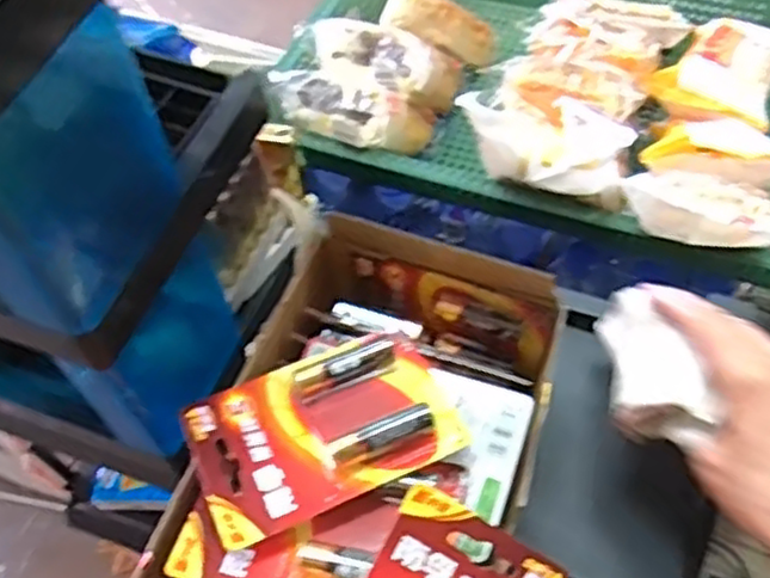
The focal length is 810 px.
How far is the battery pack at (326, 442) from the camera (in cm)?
37.5
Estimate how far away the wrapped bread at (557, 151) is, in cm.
66.9
